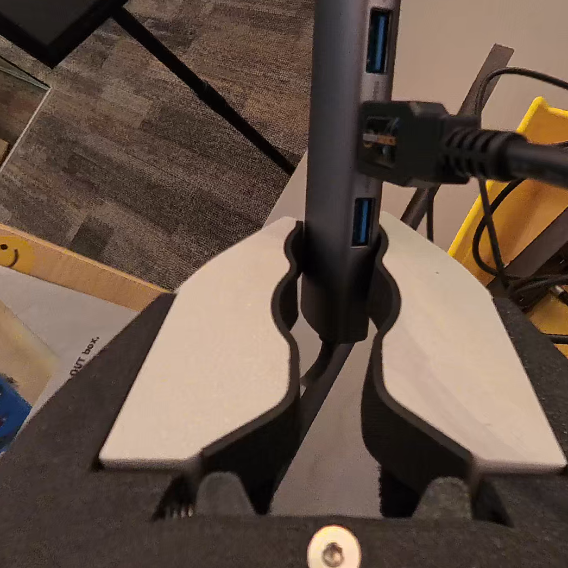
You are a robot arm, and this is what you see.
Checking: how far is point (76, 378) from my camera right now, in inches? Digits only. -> 3
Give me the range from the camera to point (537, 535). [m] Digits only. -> 0.05
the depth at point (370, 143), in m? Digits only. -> 0.09
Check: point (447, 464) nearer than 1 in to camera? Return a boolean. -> false
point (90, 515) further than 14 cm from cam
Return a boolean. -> false
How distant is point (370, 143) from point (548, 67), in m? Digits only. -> 0.44
